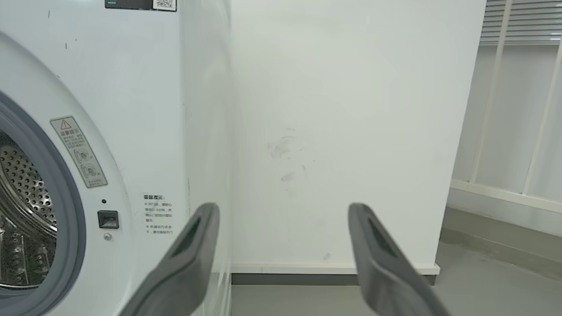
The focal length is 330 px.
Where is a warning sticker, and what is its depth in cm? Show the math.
Position in the image: (65, 125)
Edges: (60, 117), (99, 185)
Span in pixels = sqrt((99 - 60)^2 + (185 - 117)^2) = 78 px
True span ≈ 8.3 cm
Distance from the camera = focal length * true span / span in pixels = 330 * 8.3 / 78 = 35.1 cm
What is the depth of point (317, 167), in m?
1.02
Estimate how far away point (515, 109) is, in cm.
138.9
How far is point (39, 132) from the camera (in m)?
0.36
